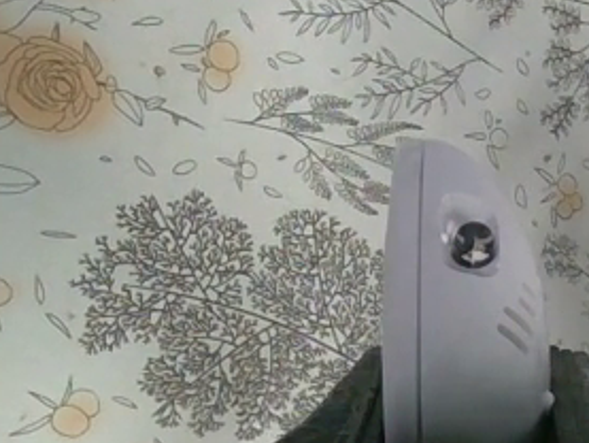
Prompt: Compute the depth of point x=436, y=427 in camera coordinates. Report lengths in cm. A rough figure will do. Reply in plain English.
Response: The distance from the camera to point x=436, y=427 is 10 centimetres.

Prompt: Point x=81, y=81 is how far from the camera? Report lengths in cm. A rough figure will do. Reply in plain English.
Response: The camera is separated from point x=81, y=81 by 29 centimetres.

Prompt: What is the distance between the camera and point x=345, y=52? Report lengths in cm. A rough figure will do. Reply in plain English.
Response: The camera sees point x=345, y=52 at a depth of 32 centimetres.

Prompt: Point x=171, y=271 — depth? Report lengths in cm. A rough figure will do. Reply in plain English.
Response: In this image, the depth of point x=171, y=271 is roughly 30 centimetres.

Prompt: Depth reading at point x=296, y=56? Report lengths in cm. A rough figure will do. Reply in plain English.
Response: From where the picture was taken, point x=296, y=56 is about 31 centimetres away.

